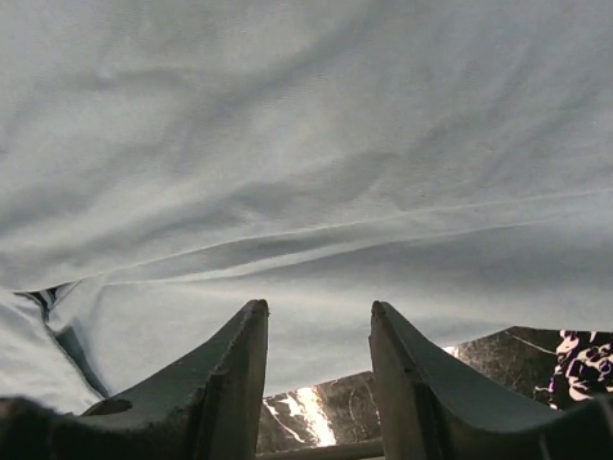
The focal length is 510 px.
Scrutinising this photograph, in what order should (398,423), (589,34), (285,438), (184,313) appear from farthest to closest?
(285,438) > (184,313) > (589,34) > (398,423)

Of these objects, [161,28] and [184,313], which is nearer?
[161,28]

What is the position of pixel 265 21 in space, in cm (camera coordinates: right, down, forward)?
(-1.4, -7.4, 18.2)

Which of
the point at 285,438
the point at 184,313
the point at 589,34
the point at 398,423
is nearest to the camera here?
the point at 398,423

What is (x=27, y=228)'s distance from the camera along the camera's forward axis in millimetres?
231

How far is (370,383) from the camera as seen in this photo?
27.5 centimetres

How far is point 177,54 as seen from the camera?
189 millimetres

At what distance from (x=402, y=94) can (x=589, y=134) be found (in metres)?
0.076

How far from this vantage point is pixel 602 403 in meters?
0.034

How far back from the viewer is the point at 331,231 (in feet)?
0.739

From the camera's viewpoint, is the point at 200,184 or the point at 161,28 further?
the point at 200,184

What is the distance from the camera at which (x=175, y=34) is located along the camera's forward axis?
0.607 ft

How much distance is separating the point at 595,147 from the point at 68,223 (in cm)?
22.6

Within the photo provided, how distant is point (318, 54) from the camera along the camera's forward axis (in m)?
0.187

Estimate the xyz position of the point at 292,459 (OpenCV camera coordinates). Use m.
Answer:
(-0.008, 0.145, 0.312)

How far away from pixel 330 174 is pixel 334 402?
141mm

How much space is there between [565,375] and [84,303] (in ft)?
0.834

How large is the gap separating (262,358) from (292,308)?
110 mm

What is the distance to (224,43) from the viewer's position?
18.6cm

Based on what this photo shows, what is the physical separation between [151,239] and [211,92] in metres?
0.075

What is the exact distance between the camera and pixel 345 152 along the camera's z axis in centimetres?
20.7

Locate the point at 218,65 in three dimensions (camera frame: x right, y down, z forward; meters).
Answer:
(-0.033, -0.061, 0.190)

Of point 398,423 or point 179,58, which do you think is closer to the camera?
point 398,423
